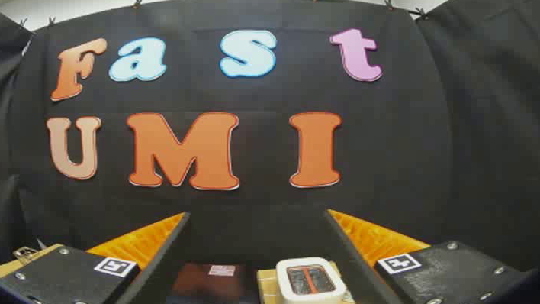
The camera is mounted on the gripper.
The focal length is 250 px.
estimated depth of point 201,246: 77.8 centimeters
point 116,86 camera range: 77.9 centimeters
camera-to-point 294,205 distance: 81.3 centimeters
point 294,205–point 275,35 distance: 70.3 centimeters
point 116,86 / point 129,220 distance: 56.7 centimeters
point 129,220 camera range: 76.2 centimeters
